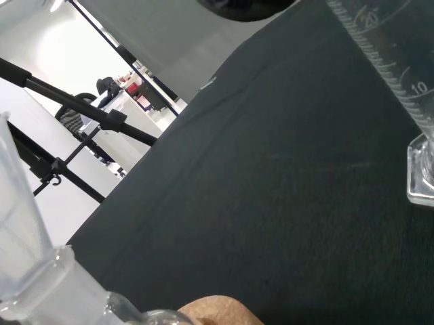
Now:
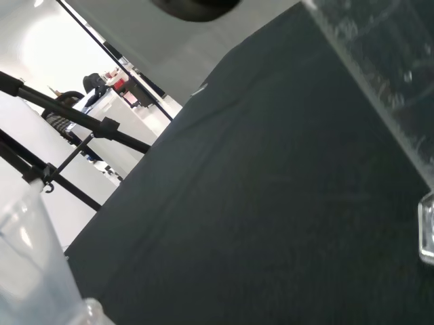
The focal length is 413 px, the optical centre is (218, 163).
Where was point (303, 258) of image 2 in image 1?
[302, 228]
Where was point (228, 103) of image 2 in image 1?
[235, 92]
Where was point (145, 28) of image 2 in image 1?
[157, 29]
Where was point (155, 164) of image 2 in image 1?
[160, 154]
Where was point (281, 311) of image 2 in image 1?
[277, 281]
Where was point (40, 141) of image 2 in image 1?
[52, 141]
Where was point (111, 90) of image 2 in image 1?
[124, 92]
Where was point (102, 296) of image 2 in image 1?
[100, 279]
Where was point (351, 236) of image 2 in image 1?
[353, 203]
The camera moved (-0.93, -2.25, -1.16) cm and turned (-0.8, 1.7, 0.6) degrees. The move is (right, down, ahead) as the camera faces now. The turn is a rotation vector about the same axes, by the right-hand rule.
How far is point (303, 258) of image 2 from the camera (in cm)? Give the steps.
In image 1: (302, 228)
Lens distortion: small
Corrected for the turn = (302, 228) rotated by (0.8, -1.7, -0.6) degrees = (290, 221)
Parallax in y = 221 - 258 = -37 px
Pixels from centre = 221 - 163 = 58 px
Depth = (focal length × move down - pixels from centre × move ahead) / parallax = (413 × (-2.25) - 58 × (-1.16)) / (-37) = (-929.25 - (-67.28)) / (-37) = -861.97 / (-37) = 23.3 cm
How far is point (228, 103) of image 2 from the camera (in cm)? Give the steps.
In image 1: (235, 92)
Lens distortion: small
Corrected for the turn = (235, 92) rotated by (0.8, -1.7, -0.6) degrees = (222, 86)
Parallax in y = 86 - 103 = -17 px
Pixels from centre = 86 - 163 = -77 px
Depth = (focal length × move down - pixels from centre × move ahead) / parallax = (413 × (-2.25) - (-77) × (-1.16)) / (-17) = (-929.25 - 89.32) / (-17) = -1018.57 / (-17) = 59.9 cm
